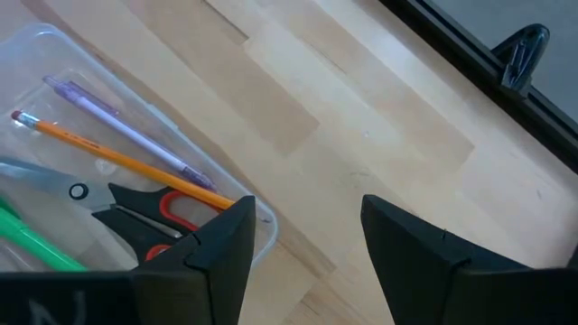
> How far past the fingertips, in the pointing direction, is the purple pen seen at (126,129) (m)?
0.11 m
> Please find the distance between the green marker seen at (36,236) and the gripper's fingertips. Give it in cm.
18 cm
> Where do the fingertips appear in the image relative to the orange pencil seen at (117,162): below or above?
below
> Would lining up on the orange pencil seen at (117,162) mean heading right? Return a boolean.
false
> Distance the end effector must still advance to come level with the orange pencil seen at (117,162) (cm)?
10 cm
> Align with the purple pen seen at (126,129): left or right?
left
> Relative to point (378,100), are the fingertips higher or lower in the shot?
lower
